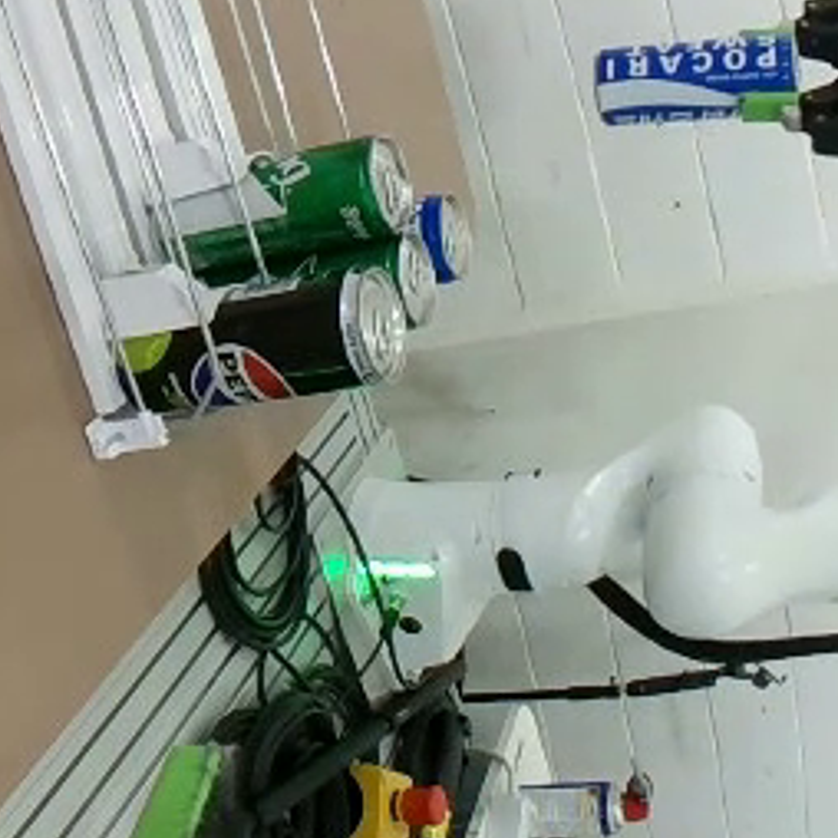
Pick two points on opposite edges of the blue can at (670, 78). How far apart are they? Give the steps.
Real size ≈ 13.0 cm
Edge pixels: (594, 82), (796, 74)
Apparent size = √((796 − 594)² + (82 − 74)²) = 202 px
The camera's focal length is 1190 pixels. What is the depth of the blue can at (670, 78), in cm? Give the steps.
Distance = focal length × real size ÷ apparent size = 1190 × 13.0 ÷ 202 = 76.6 cm
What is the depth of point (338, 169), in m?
0.58
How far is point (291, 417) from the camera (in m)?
0.77
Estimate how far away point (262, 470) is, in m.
0.73
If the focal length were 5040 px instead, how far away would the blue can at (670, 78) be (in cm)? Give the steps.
Distance = focal length × real size ÷ apparent size = 5040 × 13.0 ÷ 202 = 324.4 cm
